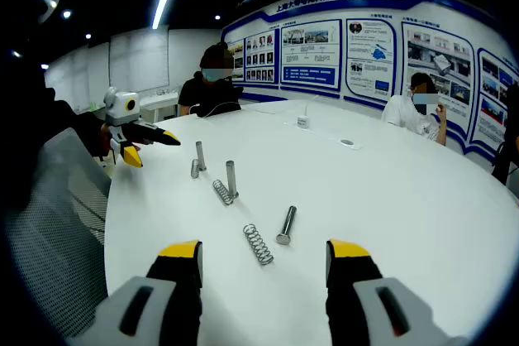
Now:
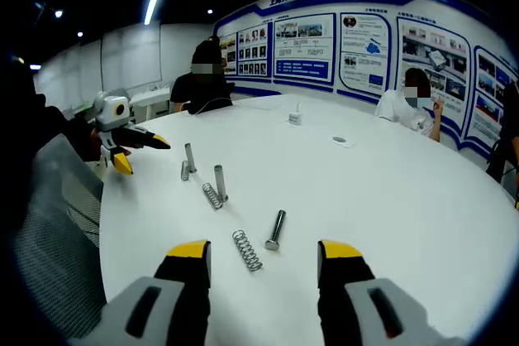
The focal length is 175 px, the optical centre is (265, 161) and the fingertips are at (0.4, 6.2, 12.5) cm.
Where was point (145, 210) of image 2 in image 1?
[154, 205]
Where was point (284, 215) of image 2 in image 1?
[294, 211]
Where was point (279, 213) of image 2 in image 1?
[290, 209]
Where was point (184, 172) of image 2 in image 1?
[194, 170]
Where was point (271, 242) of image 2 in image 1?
[282, 236]
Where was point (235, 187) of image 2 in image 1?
[246, 184]
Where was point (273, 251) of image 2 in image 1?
[284, 245]
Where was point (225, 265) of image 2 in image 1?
[234, 258]
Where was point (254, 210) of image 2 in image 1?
[264, 206]
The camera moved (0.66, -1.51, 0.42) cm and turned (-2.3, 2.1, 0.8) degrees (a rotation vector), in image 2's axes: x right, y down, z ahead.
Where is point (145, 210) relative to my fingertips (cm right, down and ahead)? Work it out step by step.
Same point in image 1: (154, 205)
Lens distortion: too large to triangulate
Depth ≈ 22.0 cm
Right of the camera ≈ -18.7 cm
Down from the camera ≈ 7.8 cm
Offset = (right, down, depth) − fingertips = (-18.7, 7.8, 22.0) − (0.4, 6.2, 12.5) = (-19.1, 1.6, 9.5) cm
Between the fingers? no
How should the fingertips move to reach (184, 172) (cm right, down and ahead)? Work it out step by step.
Same point in image 1: (194, 170)
Lens distortion: small
Without the rotation = (194, 170) rotated by (2.3, -2.1, -0.8) degrees = (187, 164)
Shift in y = 164 − 172 = -8 px, too small to triangulate
Depth ≈ 30.4 cm
Right of the camera ≈ -15.1 cm
Down from the camera ≈ 2.2 cm
Offset = (right, down, depth) − fingertips = (-15.1, 2.2, 30.4) − (0.4, 6.2, 12.5) = (-15.5, -4.0, 17.9) cm
Between the fingers? no
